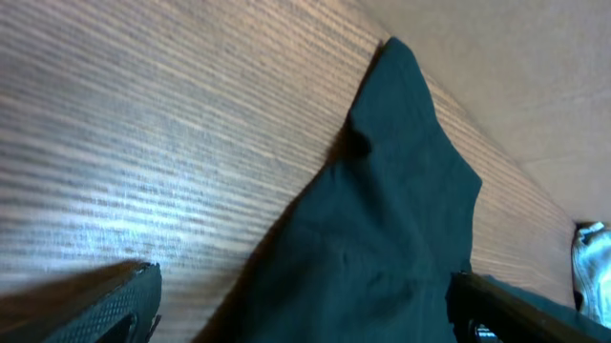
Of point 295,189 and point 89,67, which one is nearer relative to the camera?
point 89,67

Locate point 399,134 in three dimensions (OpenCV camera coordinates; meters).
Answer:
(0.063, -0.025, 0.211)

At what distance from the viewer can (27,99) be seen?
8.6 centimetres

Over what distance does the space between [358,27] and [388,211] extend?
119 millimetres

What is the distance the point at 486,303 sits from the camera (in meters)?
0.076

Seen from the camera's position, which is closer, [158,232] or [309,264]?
[158,232]

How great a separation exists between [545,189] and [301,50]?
0.531 meters

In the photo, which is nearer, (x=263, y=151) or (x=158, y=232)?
(x=158, y=232)

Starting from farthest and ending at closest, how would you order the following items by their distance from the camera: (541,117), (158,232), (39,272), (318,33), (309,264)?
(541,117), (318,33), (309,264), (158,232), (39,272)

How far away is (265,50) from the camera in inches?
5.74

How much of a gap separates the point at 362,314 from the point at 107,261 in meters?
0.115

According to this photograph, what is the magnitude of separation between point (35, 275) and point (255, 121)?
89 mm

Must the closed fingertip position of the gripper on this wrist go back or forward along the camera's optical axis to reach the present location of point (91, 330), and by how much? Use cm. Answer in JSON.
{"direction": "back", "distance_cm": 2.9}

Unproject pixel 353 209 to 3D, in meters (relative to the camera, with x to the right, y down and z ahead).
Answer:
(0.024, 0.019, 0.163)

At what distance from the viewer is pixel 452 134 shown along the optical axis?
28.0 centimetres

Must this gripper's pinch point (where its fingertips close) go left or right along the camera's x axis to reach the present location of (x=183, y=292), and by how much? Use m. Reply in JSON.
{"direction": "left", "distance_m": 0.042}

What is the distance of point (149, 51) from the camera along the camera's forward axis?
0.360ft

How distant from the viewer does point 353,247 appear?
15.8 centimetres

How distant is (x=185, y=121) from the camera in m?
0.116

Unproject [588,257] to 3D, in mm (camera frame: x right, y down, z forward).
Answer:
(550, 167, 600)

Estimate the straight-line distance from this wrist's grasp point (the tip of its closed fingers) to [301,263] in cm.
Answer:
3.6

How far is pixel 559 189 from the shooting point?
0.498m

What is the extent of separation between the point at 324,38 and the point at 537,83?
201 mm

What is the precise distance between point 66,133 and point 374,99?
0.517 ft

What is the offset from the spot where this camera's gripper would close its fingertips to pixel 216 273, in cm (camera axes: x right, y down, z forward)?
(-3.3, 0.4, 2.0)

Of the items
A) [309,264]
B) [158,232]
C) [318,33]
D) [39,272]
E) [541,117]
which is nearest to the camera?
[39,272]

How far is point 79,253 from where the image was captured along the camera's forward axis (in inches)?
3.49
